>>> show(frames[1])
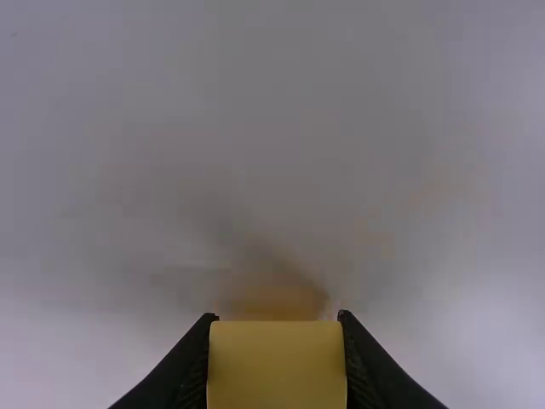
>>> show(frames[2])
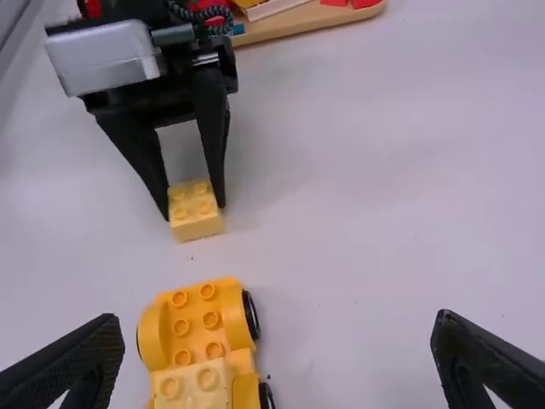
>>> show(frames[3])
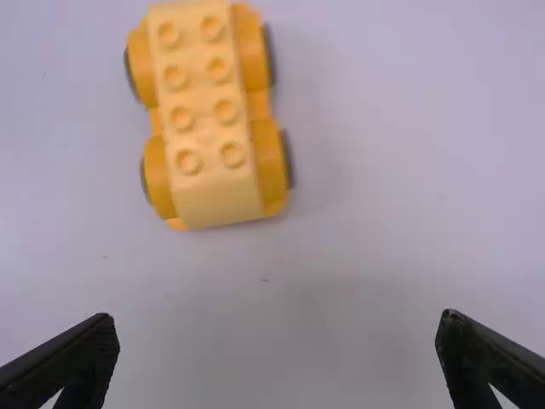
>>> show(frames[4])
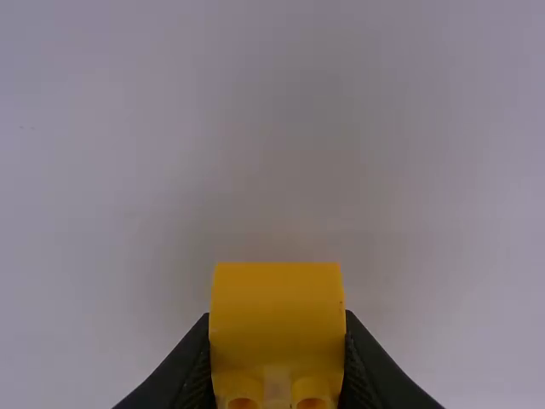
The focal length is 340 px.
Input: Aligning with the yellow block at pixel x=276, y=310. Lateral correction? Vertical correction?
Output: Roughly 0 millimetres right and 17 millimetres up.
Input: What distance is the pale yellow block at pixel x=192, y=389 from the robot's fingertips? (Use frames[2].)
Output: About 73 millimetres from the pale yellow block at pixel x=192, y=389.
